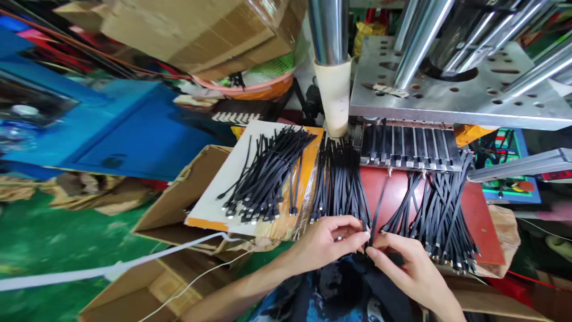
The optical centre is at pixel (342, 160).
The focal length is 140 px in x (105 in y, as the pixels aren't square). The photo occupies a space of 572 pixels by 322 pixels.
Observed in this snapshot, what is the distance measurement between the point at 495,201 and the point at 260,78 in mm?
1081

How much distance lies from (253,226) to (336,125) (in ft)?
1.221

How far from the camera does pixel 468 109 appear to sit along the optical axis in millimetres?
172

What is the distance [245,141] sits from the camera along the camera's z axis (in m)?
0.420

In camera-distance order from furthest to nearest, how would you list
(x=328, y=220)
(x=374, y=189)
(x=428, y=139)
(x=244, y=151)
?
(x=244, y=151) → (x=374, y=189) → (x=428, y=139) → (x=328, y=220)

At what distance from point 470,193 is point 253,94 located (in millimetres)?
786

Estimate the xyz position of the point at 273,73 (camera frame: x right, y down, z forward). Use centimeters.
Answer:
(-24.6, -41.1, 49.9)

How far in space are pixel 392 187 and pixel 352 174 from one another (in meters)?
0.113

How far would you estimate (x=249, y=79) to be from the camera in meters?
0.480

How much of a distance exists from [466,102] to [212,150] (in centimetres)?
82.8

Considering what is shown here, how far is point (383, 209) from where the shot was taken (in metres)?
0.335

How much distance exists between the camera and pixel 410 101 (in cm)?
18.1

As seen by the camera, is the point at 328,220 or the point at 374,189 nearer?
the point at 328,220

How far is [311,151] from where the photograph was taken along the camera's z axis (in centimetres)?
40.1

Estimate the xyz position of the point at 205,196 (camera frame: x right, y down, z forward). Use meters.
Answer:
(-0.339, 0.119, 0.346)

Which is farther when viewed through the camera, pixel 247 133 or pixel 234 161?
pixel 247 133

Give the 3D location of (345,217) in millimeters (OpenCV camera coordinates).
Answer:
(4, 120, 222)

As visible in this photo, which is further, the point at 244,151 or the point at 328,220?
the point at 244,151

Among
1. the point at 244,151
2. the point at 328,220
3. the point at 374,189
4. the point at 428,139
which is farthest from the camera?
the point at 244,151

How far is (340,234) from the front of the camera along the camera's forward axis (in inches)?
9.64

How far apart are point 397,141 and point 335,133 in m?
0.175

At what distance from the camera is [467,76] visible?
242 millimetres

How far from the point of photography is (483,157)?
17.86 inches
